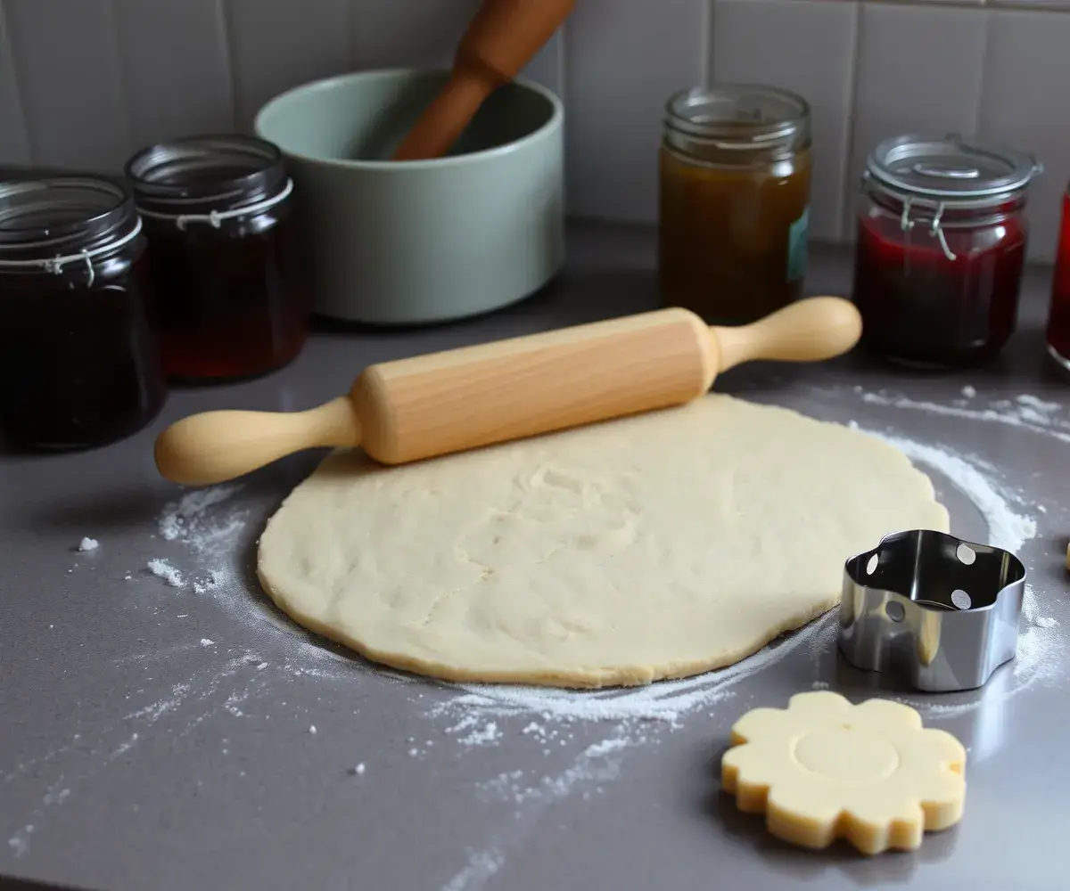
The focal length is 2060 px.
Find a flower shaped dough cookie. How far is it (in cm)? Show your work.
Pixel: (845, 773)
Edges: (723, 758), (965, 788)
Span in the image = √((965 - 723)² + (788 - 758)²) = 244 px
True span ≈ 10.2 cm
Distance = focal length × true span / span in the image = 2060 × 10.2 / 244 = 86.1 cm
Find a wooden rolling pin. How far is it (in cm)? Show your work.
Pixel: (509, 388)
Edges: (156, 458), (857, 319)
Span in the image = √((857 - 156)² + (458 - 319)²) = 715 px
True span ≈ 37.2 cm
Distance = focal length × true span / span in the image = 2060 × 37.2 / 715 = 107.2 cm
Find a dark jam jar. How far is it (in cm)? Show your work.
Pixel: (220, 256)
Edges: (201, 138), (242, 378)
Span in the image = √((242 - 201)² + (378 - 138)²) = 243 px
True span ≈ 13.4 cm
Distance = focal length × true span / span in the image = 2060 × 13.4 / 243 = 113.6 cm
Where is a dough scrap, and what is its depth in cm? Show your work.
Pixel: (589, 544)
Edges: (263, 582), (937, 507)
Span in the image = √((937 - 263)² + (582 - 507)²) = 678 px
True span ≈ 33.2 cm
Distance = focal length × true span / span in the image = 2060 × 33.2 / 678 = 100.9 cm
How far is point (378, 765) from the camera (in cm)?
88.6
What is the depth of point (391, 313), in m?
1.191
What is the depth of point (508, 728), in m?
0.905
